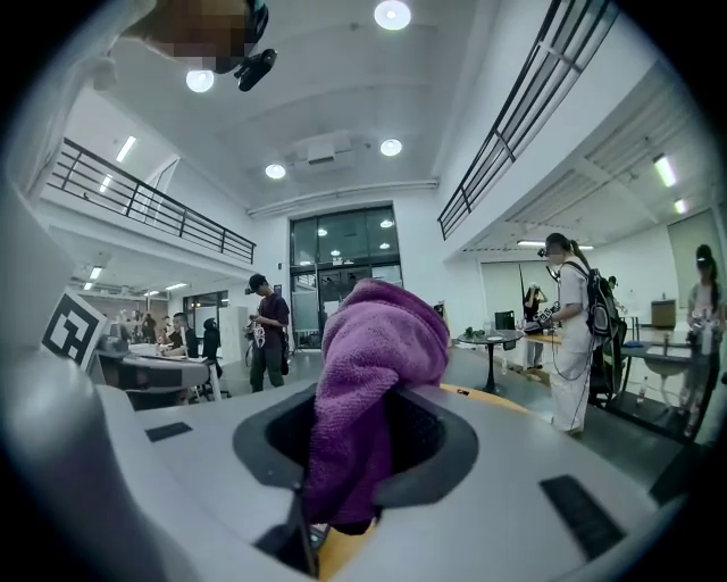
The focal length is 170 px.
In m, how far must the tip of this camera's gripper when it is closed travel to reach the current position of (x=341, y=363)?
0.033

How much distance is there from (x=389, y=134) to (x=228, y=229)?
182.54 inches

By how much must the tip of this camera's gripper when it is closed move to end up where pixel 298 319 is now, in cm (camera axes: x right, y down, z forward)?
(-179.2, 73.0, 476.4)

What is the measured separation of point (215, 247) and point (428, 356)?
5.097 meters

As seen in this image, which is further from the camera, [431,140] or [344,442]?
[431,140]

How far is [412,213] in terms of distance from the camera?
14.808 ft

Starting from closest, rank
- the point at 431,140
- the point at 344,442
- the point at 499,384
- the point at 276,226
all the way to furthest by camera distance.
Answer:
1. the point at 344,442
2. the point at 499,384
3. the point at 431,140
4. the point at 276,226

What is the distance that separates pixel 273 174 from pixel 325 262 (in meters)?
2.761

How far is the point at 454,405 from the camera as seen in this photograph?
0.204 ft

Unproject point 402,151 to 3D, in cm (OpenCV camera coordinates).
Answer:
(106.3, -346.8, 343.4)

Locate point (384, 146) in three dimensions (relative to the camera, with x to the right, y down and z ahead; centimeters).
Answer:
(57.8, -337.1, 319.5)

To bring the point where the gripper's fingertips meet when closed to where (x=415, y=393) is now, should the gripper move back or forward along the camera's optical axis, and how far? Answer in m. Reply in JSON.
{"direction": "back", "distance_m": 0.032}

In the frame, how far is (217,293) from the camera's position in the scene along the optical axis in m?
4.544

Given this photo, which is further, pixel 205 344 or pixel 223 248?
pixel 223 248

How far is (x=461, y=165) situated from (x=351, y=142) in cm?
246.6

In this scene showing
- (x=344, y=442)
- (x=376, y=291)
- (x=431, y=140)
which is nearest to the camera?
(x=344, y=442)

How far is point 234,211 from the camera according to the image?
4.033 metres

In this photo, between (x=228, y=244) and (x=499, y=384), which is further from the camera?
(x=228, y=244)

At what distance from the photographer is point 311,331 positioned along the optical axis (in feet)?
15.768

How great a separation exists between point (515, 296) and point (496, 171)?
11.566ft

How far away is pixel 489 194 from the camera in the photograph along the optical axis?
210.2cm

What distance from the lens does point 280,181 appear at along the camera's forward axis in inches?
155.41

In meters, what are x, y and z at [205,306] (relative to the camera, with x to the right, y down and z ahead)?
(-5.075, 0.424, 4.526)

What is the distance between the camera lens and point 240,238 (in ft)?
13.760

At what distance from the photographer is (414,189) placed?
4.488 meters

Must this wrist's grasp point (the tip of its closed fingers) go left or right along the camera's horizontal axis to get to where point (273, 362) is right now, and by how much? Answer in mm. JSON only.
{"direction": "left", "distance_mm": 916}

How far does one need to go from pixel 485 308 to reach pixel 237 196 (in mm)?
7622
